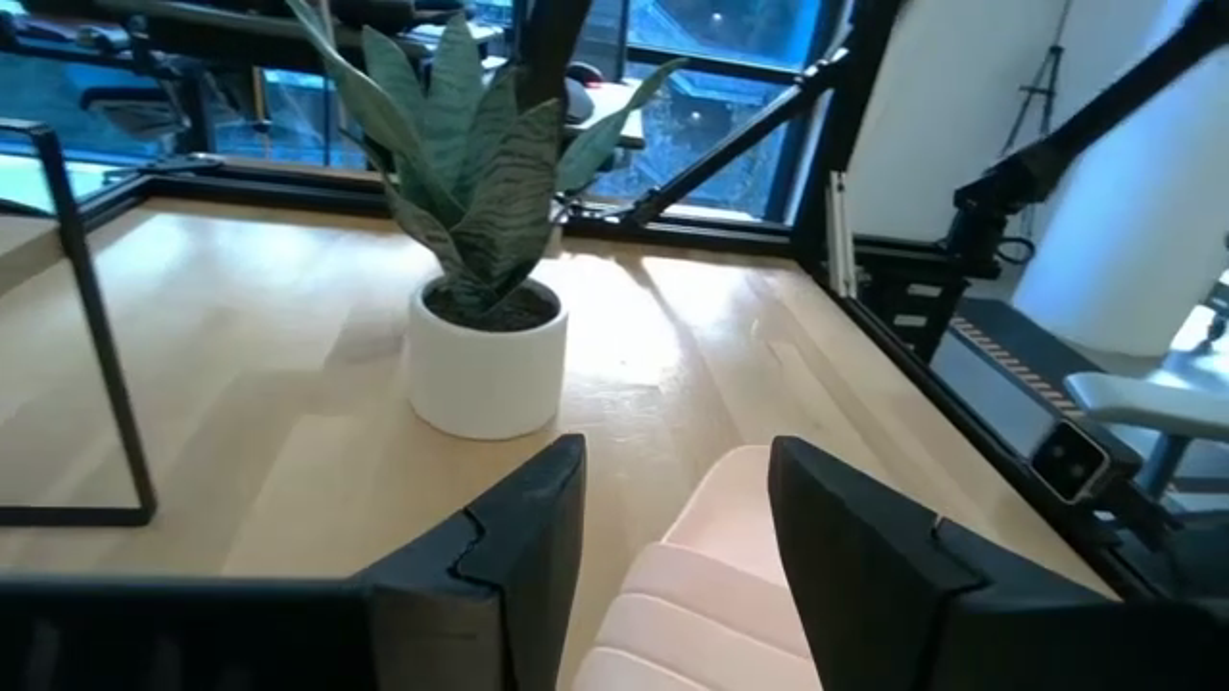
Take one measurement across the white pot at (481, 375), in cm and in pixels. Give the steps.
Physical size ~ 10.1 cm
Opposite edges: (403, 353), (564, 363)
Size in pixels = sqrt((564 - 403)**2 + (363 - 353)**2) = 161 px
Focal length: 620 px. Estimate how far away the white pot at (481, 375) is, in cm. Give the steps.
Depth = focal length * physical size / size in pixels = 620 * 10.1 / 161 = 38.9 cm
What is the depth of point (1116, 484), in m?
0.381
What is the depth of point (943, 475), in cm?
43.4
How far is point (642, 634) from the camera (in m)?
0.271
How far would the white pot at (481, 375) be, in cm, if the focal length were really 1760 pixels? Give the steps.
Depth = focal length * physical size / size in pixels = 1760 * 10.1 / 161 = 110.4 cm
